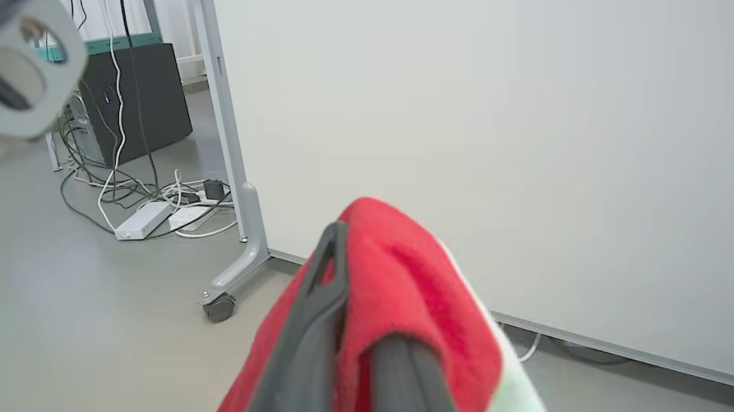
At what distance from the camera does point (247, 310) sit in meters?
0.867

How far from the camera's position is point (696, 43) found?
0.441 metres

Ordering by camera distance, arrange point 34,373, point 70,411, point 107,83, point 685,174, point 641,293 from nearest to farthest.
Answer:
point 685,174 < point 641,293 < point 70,411 < point 34,373 < point 107,83

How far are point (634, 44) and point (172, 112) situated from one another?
2.049 m

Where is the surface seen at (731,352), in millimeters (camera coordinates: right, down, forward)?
(521, 209, 558)

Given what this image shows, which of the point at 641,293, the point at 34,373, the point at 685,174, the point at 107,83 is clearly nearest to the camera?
the point at 685,174

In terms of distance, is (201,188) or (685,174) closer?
(685,174)

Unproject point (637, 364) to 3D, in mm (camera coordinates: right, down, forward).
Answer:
(470, 277, 691)

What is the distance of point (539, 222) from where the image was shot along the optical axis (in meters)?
0.612

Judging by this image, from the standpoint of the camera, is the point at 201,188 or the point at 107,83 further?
the point at 107,83

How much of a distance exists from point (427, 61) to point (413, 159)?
154 millimetres

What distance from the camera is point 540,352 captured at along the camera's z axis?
72.9 cm

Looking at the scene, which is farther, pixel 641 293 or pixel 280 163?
pixel 280 163

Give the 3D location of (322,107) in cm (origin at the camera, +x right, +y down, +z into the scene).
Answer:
(-7.8, -17.3, 70.3)

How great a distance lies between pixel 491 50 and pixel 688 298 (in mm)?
441

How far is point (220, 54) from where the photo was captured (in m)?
0.759

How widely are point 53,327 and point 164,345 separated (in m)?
0.294

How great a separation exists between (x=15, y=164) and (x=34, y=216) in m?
0.791

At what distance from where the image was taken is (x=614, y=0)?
0.459 m

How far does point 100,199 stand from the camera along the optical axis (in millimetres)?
1424

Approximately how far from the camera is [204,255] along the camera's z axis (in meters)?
1.070

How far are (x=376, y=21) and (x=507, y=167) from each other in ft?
0.947

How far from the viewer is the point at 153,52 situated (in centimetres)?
182.9
